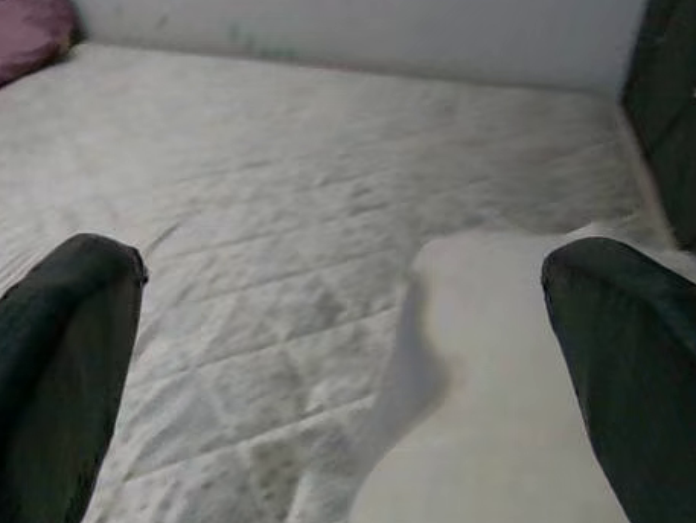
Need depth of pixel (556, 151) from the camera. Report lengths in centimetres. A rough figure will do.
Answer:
104 centimetres
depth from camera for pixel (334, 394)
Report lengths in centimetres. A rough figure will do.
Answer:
60 centimetres
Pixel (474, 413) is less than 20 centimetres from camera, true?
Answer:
Nope
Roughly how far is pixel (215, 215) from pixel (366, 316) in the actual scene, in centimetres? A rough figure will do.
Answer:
28 centimetres
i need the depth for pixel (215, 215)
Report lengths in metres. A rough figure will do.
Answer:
0.84 metres
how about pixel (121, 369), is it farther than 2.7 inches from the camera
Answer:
Yep
